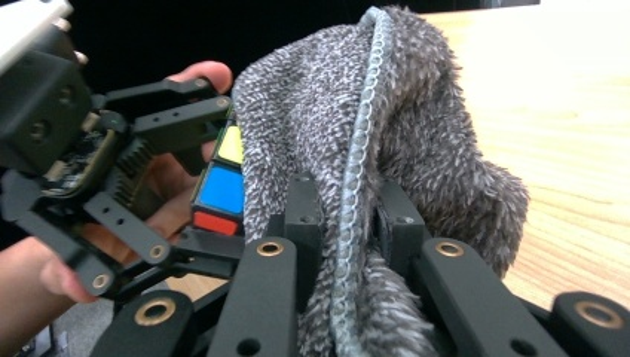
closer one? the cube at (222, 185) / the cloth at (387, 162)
cloth
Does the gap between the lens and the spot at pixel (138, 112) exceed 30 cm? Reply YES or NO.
NO
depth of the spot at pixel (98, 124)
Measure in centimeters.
14.8
